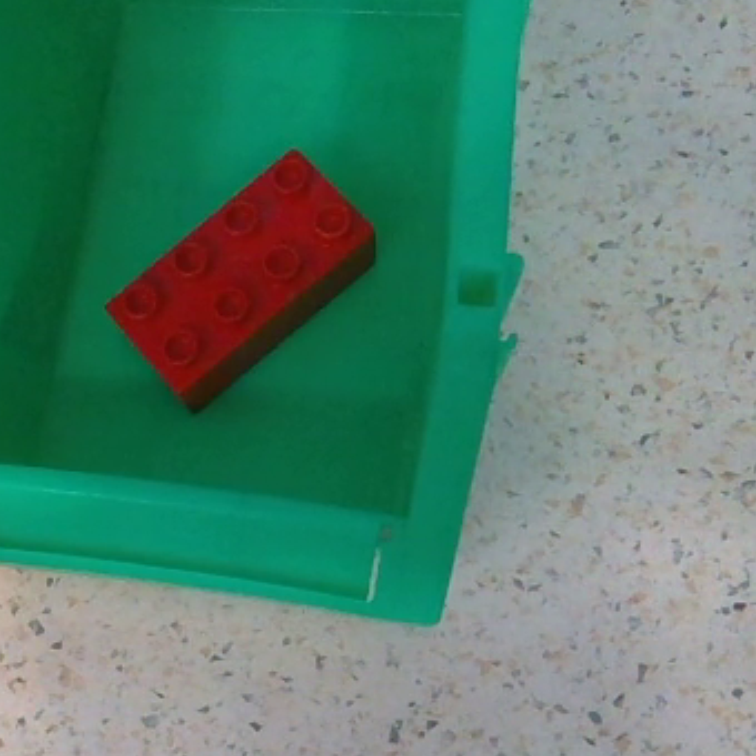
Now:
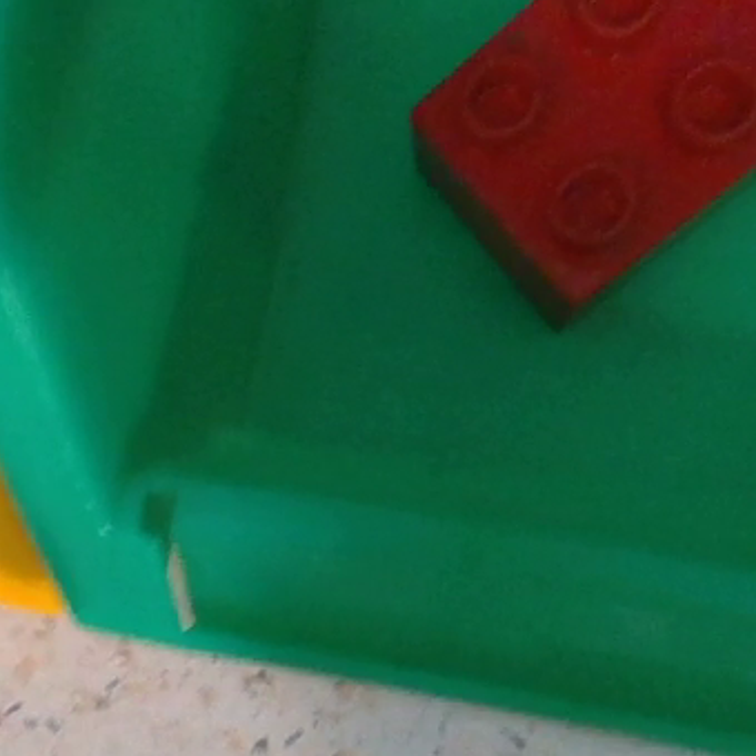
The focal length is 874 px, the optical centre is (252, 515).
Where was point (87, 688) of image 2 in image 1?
out of view
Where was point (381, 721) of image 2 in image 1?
[86, 696]
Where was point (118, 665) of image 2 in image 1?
out of view
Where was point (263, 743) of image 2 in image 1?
[22, 720]
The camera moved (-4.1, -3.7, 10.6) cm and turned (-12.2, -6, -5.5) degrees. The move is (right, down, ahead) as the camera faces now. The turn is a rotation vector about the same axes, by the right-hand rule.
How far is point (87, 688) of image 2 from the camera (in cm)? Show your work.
In image 1: out of view, so can't triangulate
Estimated depth: about 14.4 cm
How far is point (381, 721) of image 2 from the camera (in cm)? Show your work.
In image 1: (86, 696)
Lens distortion: small
Without the rotation = (86, 696) rotated by (12.2, 6, 5.5) degrees = (175, 494)
Disparity in y = 494 - 721 = -227 px
Pixels from centre = 494 - 515 = -21 px
Depth = (focal length * move down - pixels from centre * move ahead) / disparity = (874 * (-3.7) - (-21) * 10.6) / (-227) = (-3233.8 - (-222.6)) / (-227) = -3011.2 / (-227) = 13.3 cm
